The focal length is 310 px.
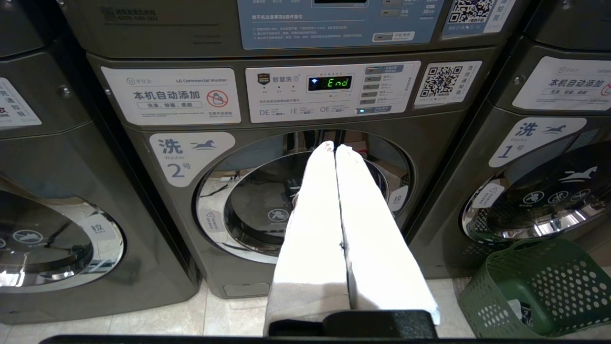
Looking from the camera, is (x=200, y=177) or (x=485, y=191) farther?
(x=485, y=191)

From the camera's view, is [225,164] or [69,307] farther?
[69,307]

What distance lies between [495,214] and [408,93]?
562mm

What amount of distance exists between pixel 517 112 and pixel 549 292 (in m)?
0.93

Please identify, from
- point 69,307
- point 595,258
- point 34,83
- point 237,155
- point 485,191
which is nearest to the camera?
point 34,83

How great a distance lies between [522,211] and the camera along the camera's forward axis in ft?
2.94

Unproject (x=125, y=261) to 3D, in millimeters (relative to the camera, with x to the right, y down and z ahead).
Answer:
(-503, 245, 874)

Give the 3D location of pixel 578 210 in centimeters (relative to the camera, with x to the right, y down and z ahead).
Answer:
(81.6, 11.0, 92.5)

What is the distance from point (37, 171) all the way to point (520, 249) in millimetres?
1323

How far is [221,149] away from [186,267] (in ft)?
2.12

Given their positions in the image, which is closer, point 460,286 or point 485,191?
point 485,191

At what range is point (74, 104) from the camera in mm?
509

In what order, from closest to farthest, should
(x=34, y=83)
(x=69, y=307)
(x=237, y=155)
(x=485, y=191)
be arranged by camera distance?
(x=34, y=83) < (x=237, y=155) < (x=485, y=191) < (x=69, y=307)

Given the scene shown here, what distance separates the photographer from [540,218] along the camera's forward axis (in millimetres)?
927

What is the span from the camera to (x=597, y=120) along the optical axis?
0.62 meters

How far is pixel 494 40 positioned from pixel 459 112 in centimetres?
15.0

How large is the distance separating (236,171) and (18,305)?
902 mm

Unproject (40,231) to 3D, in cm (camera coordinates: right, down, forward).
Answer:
(-61.3, 13.4, 72.2)

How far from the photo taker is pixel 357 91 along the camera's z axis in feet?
1.71

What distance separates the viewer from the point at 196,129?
21.14 inches

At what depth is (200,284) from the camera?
1.22m

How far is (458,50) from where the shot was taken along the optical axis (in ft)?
1.64

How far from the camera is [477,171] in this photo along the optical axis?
0.74m
